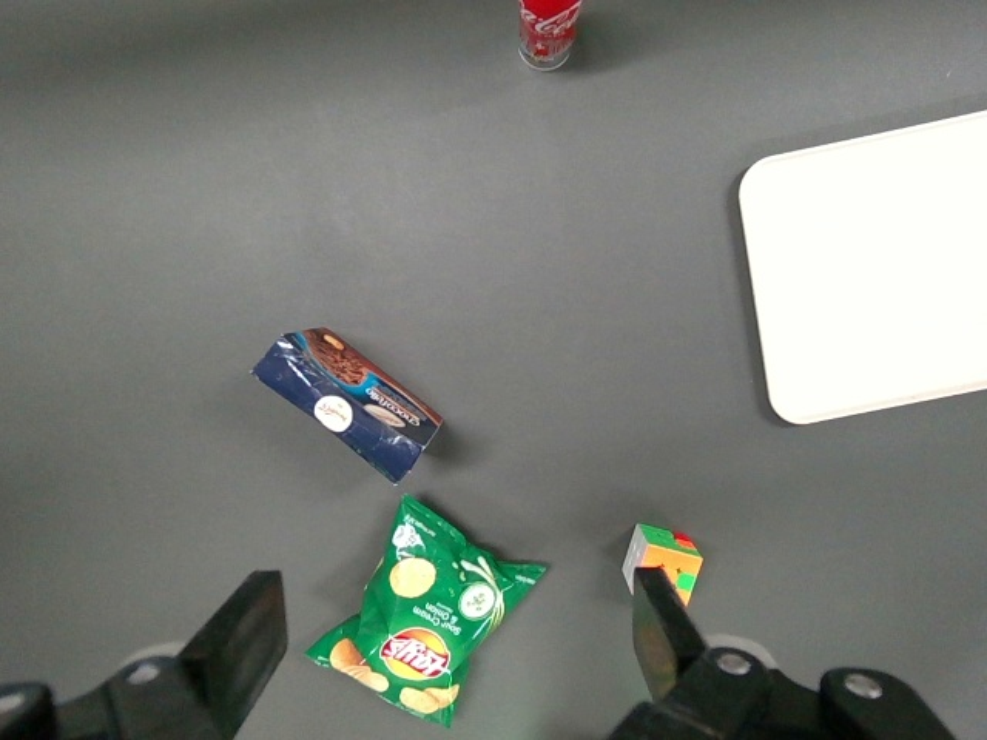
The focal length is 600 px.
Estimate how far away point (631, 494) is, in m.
0.59
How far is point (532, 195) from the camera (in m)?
0.53
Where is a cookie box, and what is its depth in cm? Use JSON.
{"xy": [347, 404], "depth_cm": 51.9}
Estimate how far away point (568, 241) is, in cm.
53.7
